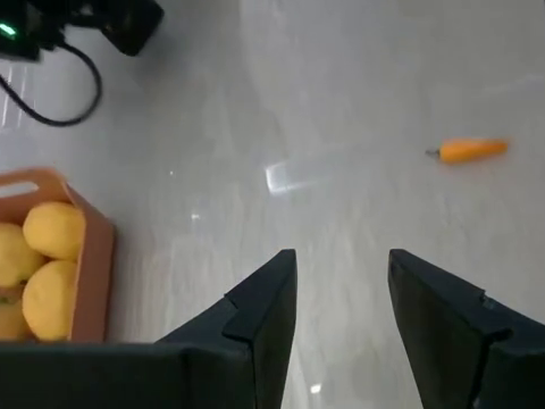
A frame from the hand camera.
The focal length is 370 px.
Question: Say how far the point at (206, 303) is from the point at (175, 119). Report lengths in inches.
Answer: Roughly 7.9 in.

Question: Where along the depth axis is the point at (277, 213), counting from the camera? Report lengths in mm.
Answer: Roughly 326 mm.

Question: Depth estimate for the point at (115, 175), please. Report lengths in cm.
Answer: Roughly 39.5 cm.

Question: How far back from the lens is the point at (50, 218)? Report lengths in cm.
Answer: Roughly 32.6 cm.

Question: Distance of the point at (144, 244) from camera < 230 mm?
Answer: No.

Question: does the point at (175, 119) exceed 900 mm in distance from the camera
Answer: No.

